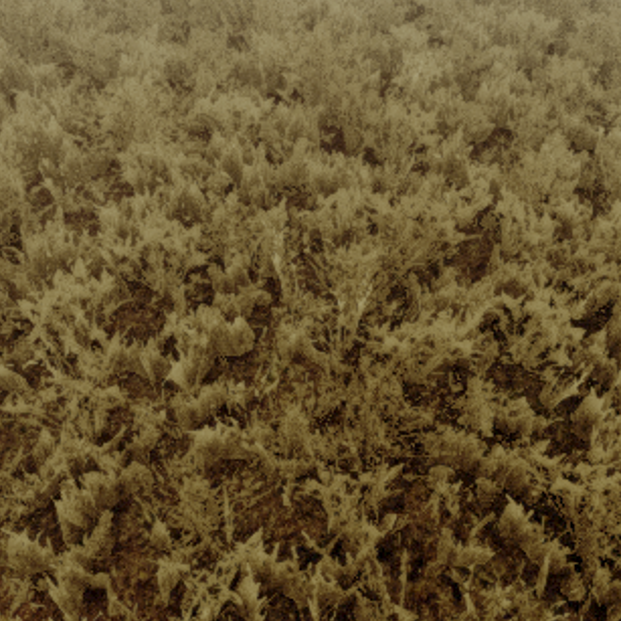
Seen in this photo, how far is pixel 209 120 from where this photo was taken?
16.5 feet

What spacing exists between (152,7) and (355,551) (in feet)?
16.8

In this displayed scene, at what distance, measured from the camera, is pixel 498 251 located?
14.0 feet

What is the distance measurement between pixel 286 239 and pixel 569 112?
125 inches

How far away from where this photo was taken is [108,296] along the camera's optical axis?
3.89 meters

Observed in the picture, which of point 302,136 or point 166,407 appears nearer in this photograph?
point 166,407

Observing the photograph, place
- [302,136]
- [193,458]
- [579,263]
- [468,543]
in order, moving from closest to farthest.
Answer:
[468,543] → [193,458] → [579,263] → [302,136]

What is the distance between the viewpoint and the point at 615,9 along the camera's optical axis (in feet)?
20.8

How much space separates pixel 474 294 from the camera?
399 cm

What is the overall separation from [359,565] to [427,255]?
2.09m

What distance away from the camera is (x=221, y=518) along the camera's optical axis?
11.5ft

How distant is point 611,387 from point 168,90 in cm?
373

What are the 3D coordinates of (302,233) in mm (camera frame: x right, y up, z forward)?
(-38, 559, 4598)

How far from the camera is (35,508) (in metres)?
3.53

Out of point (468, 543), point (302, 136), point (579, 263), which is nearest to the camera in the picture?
point (468, 543)

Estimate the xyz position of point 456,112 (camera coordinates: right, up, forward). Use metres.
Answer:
(1.27, 1.74, 5.37)

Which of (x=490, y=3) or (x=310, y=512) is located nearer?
(x=310, y=512)

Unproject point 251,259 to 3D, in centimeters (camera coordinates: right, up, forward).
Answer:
(-37, 37, 451)

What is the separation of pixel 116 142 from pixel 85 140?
48 cm

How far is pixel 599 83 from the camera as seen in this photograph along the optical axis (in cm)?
569

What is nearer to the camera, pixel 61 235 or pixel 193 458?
pixel 193 458

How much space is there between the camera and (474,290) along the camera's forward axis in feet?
13.0

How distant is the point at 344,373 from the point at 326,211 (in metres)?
1.13
